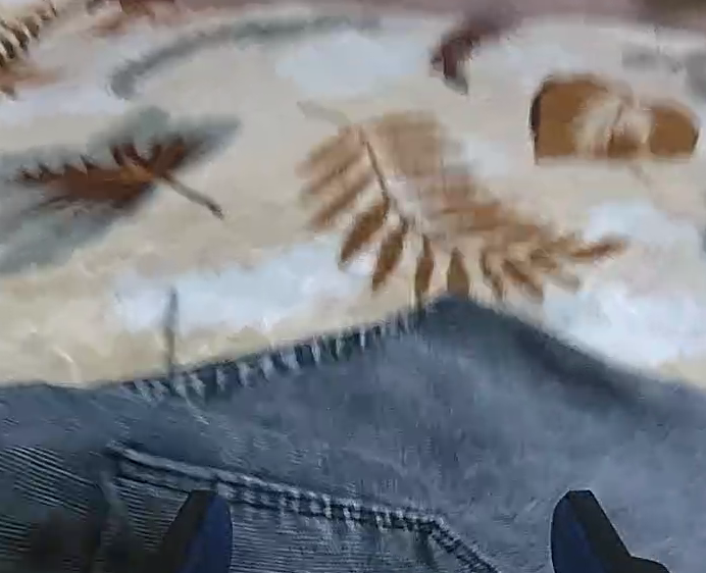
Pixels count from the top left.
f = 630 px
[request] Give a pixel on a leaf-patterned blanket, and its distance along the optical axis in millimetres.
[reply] [287, 192], 303 mm
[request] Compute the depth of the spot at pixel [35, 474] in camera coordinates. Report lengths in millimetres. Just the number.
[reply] 149
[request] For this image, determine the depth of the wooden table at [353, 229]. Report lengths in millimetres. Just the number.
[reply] Wooden table not visible
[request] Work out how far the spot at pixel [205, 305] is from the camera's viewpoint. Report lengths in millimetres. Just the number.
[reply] 241
